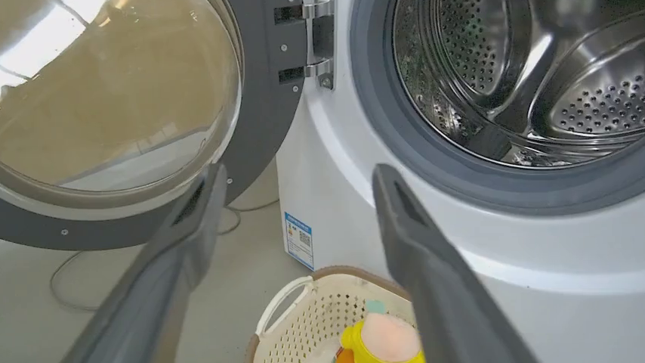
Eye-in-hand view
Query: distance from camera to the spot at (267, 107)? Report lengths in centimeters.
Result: Around 46 cm.
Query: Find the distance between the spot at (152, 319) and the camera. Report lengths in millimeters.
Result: It's roughly 65 mm from the lens.
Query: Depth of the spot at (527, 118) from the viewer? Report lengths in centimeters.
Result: That's 72 cm.
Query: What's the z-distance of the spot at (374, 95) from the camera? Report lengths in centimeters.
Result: Depth: 46 cm.
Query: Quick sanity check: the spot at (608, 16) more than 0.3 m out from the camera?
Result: Yes.
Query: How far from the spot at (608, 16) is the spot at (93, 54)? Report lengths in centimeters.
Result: That's roughly 71 cm.
